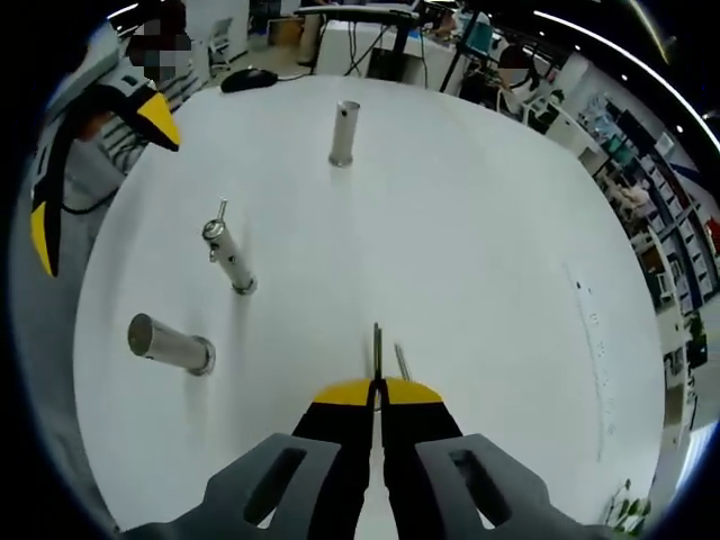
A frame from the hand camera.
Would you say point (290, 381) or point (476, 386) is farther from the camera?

Point (476, 386).

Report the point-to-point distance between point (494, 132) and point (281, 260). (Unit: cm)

45.9 cm.

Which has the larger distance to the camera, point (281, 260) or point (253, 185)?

Point (253, 185).

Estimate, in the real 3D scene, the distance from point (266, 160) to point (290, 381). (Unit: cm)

20.4 cm.

